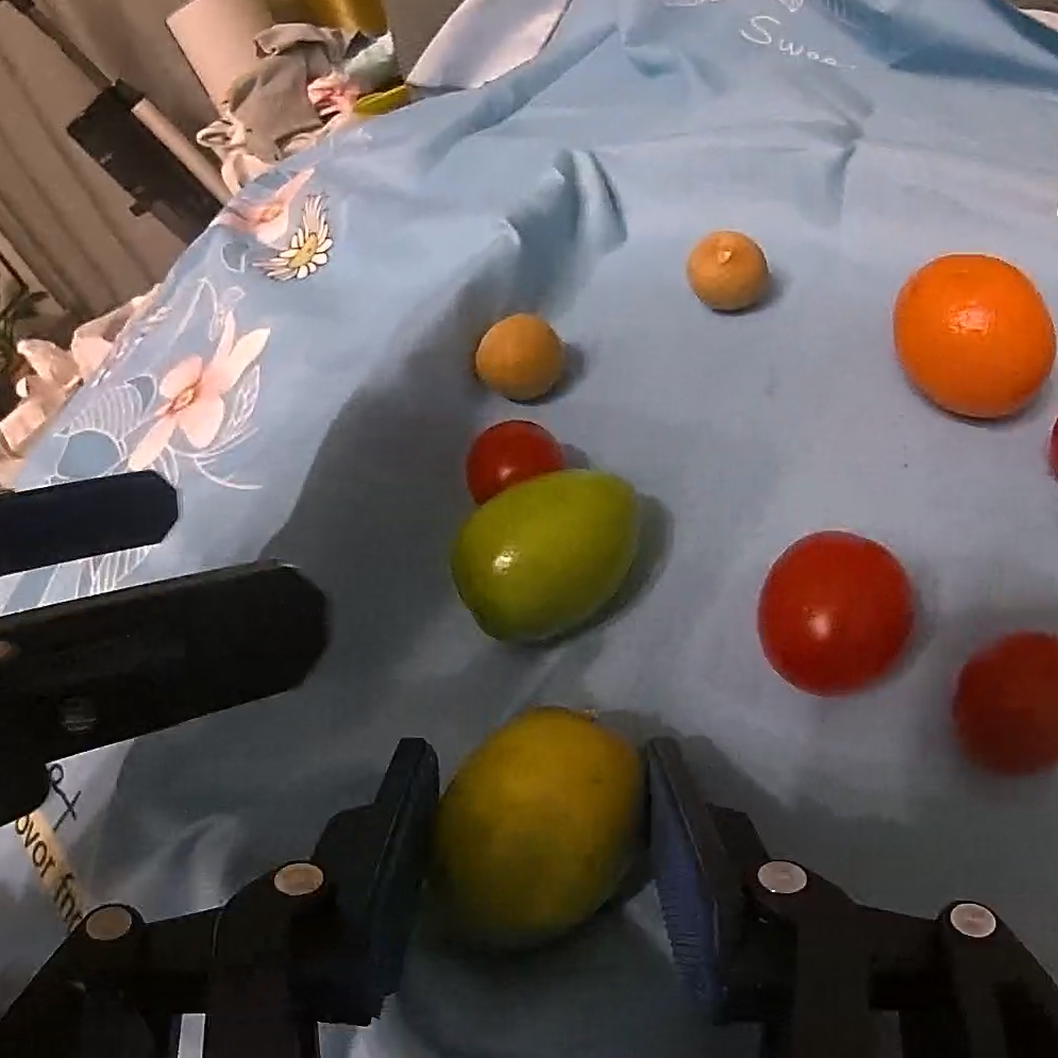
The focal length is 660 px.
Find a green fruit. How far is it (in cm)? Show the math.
Location: (543, 555)
Edge pixels: (456, 589), (640, 525)
Size in the image = sqrt((640 - 456)^2 + (589 - 525)^2) = 195 px
Physical size: about 4.1 cm
Distance from the camera = focal length * physical size / size in the image = 660 * 4.1 / 195 = 13.9 cm
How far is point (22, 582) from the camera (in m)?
0.233
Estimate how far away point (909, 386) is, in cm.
15.7
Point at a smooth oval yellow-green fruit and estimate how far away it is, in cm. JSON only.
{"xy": [537, 826], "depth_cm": 9.8}
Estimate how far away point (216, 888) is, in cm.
10.5
